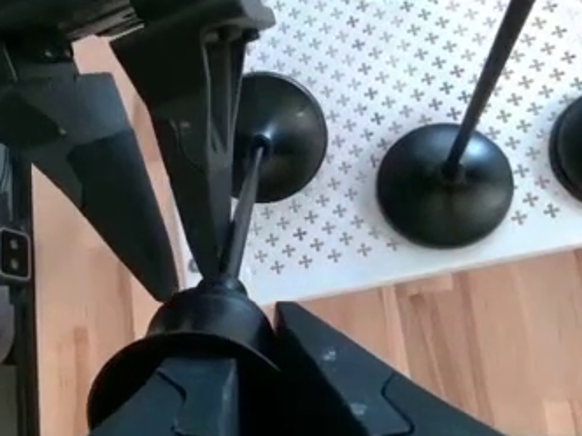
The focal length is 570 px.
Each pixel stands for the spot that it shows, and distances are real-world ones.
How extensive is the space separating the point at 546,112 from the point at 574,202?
0.05 metres

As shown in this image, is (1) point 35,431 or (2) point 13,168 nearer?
(1) point 35,431

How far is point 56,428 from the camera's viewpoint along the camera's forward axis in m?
0.47

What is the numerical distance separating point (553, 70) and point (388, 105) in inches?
3.47

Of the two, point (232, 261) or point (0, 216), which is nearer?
point (232, 261)

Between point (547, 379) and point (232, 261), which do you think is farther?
point (547, 379)

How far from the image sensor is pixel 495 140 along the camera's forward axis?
0.33 metres

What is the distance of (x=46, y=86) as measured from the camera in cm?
14.2

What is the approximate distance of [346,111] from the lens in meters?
0.34

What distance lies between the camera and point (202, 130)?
0.466ft

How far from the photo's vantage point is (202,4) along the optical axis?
0.12 meters

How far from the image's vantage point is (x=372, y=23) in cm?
35.1

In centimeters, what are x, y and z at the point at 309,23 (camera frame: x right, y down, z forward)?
(1.0, -12.0, 35.6)

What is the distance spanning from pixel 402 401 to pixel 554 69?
31.1 centimetres

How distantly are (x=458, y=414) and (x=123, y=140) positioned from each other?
0.13 metres

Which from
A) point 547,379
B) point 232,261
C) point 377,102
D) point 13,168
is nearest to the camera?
point 232,261

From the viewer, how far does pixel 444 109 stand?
334 mm

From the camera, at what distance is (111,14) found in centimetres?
14.5

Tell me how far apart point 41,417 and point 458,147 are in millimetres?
415

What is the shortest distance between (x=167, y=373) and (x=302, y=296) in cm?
24.8

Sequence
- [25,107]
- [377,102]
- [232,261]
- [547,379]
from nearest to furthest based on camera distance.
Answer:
1. [25,107]
2. [232,261]
3. [377,102]
4. [547,379]

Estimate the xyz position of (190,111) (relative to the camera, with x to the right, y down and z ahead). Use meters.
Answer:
(-0.026, -0.027, 0.140)

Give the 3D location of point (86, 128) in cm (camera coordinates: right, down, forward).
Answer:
(-5.7, -2.5, 15.2)
